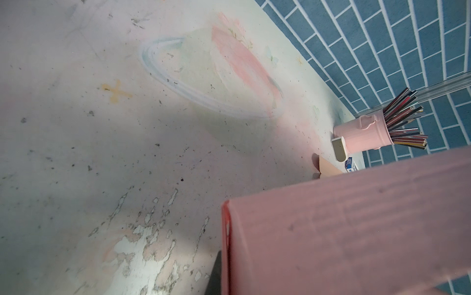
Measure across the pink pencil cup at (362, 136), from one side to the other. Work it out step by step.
Physical size ≈ 8.8 cm
Edges: (357, 118), (366, 150)
Size in pixels = √((366 − 357)² + (150 − 118)²) = 33 px
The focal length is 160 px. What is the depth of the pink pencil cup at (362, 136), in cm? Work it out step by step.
Depth = focal length × physical size / size in pixels = 160 × 8.8 / 33 = 42.7 cm
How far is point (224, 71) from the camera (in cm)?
25.7
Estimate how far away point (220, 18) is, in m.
0.280
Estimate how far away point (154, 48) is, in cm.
19.1
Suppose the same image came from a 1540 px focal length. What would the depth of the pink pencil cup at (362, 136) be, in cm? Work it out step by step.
Depth = focal length × physical size / size in pixels = 1540 × 8.8 / 33 = 410.7 cm
